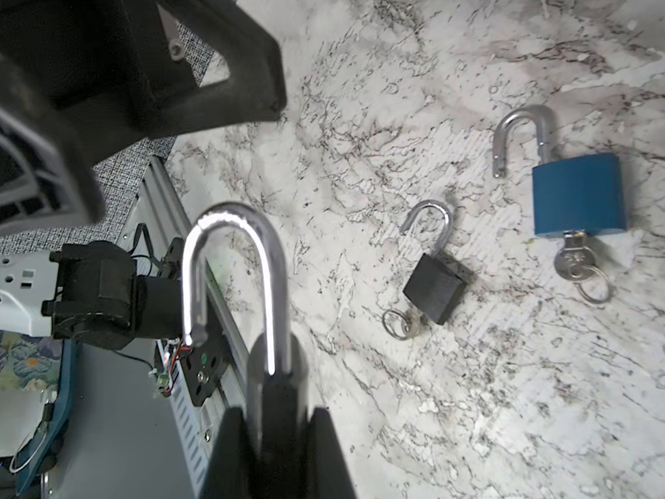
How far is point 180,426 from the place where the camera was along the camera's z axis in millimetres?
456

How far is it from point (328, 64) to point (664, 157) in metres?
0.268

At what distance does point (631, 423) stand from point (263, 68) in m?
0.211

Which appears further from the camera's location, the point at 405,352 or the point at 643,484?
the point at 405,352

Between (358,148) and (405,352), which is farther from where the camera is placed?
(358,148)

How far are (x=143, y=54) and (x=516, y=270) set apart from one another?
0.211 meters

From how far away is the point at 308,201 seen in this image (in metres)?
0.377

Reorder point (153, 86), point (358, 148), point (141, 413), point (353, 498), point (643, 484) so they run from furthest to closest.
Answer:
point (141, 413)
point (358, 148)
point (643, 484)
point (153, 86)
point (353, 498)

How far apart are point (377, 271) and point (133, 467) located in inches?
16.40

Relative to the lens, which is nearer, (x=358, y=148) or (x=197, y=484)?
(x=358, y=148)

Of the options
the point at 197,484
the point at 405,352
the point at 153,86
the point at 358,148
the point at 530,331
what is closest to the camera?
the point at 153,86

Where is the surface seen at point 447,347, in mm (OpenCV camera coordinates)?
(65, 52, 266)

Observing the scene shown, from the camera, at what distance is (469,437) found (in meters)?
0.251

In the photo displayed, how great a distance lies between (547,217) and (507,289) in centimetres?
4.3

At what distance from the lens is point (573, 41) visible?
239 millimetres

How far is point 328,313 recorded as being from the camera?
1.111 ft

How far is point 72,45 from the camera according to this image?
4.44 inches

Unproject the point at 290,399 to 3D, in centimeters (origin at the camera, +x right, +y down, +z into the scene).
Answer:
(-0.8, 2.5, 7.9)

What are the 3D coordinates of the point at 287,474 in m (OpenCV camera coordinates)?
(-0.009, 0.037, 0.080)

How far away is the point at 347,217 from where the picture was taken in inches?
13.38

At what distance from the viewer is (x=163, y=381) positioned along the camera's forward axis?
486 mm

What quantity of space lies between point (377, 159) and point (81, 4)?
24.1 centimetres

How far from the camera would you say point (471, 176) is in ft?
0.889
